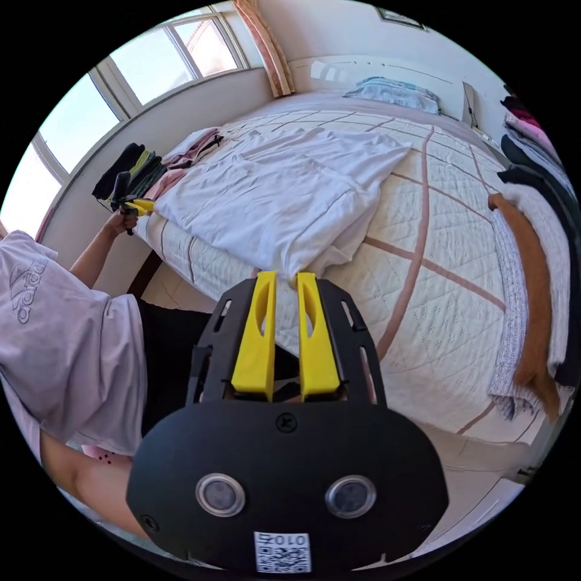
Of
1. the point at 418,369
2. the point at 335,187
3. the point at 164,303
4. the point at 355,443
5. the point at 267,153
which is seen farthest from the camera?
the point at 164,303

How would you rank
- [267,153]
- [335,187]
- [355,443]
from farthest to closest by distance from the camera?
[267,153], [335,187], [355,443]

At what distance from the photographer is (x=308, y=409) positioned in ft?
0.16

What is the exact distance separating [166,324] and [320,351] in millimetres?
391

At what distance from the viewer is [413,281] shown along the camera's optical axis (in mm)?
162

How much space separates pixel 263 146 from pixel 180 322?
1.816 feet

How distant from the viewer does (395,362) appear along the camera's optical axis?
0.496 ft

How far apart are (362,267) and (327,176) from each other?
7.65 inches

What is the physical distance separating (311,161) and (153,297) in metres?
1.48

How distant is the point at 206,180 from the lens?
13.99 inches

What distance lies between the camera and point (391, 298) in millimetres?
166

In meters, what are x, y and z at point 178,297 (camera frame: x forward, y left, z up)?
(1.039, 0.788, -0.004)

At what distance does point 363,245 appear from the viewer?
195 mm

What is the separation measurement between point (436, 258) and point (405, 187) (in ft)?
0.50

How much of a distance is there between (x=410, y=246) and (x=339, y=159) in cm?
25.6

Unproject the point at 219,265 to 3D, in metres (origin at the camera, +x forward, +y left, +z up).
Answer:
(0.263, 0.118, 0.052)

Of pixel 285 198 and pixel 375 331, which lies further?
pixel 285 198

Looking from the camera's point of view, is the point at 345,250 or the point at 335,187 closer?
the point at 345,250

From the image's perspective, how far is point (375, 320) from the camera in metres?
0.17

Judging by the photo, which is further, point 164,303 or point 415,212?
point 164,303

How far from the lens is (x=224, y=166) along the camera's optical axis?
14.22 inches

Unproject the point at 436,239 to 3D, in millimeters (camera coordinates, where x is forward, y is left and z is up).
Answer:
(170, -195, 76)

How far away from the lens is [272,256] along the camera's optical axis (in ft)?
0.62
